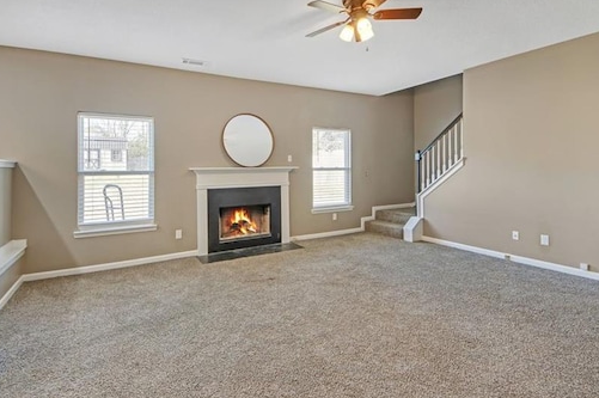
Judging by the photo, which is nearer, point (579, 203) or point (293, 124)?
point (579, 203)

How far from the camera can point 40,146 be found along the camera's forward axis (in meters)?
3.57

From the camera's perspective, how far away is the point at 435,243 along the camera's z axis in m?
5.48

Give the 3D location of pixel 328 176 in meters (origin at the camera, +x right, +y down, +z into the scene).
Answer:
(0.50, -0.43, 6.03)

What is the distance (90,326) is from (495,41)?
494cm

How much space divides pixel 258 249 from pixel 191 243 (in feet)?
3.28

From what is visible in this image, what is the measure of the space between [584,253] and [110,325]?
489 cm

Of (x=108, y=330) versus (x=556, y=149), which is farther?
(x=556, y=149)

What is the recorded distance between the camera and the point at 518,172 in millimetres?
4453

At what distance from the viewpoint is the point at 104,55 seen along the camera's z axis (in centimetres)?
374

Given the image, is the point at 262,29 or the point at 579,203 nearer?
the point at 262,29

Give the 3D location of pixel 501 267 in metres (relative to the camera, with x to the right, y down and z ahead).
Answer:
(2.45, 0.82, 4.27)

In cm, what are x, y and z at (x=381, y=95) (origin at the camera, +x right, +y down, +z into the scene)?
(158, -205, 645)

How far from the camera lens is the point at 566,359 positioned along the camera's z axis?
230cm

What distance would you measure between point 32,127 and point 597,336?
18.3 feet

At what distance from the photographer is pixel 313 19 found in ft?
10.1

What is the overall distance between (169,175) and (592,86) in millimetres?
5115

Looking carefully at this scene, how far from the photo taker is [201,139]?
465cm

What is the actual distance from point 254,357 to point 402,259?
9.49 feet

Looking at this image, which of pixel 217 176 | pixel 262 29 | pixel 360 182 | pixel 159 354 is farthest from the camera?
pixel 360 182

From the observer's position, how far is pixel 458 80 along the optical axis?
608 centimetres

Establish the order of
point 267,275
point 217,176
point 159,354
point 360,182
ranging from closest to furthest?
point 159,354 → point 267,275 → point 217,176 → point 360,182

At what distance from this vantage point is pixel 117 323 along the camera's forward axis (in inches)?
104
